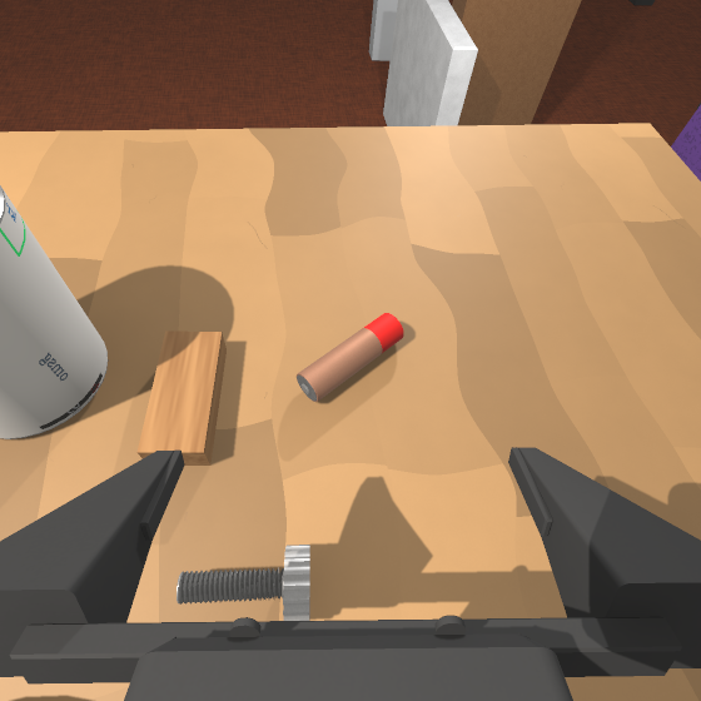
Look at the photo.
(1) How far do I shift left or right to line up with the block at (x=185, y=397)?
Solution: 7.9 centimeters to the left
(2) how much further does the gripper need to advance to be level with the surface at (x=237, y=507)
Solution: approximately 5.5 centimeters
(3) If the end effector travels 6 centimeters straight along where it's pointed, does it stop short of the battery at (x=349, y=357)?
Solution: yes
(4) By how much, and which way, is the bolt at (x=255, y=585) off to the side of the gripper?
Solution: 3.6 centimeters to the left
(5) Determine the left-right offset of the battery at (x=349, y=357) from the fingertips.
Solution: 0.2 centimeters to the right
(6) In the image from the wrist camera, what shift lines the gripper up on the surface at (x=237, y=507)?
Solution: 5.2 centimeters to the left and 8.2 centimeters down
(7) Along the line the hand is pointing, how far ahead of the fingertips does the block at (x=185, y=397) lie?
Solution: approximately 8.9 centimeters
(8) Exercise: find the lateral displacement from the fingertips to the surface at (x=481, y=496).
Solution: 6.6 centimeters to the right
